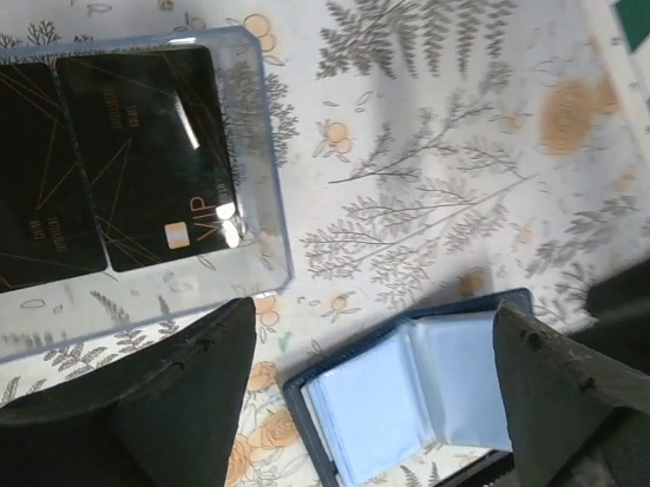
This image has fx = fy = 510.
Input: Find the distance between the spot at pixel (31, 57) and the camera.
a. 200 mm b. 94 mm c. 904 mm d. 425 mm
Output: a. 200 mm
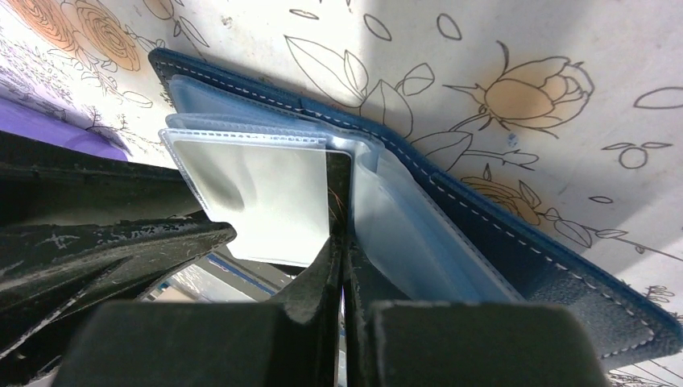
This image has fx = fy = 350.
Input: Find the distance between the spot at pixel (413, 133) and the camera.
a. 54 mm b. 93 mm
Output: b. 93 mm
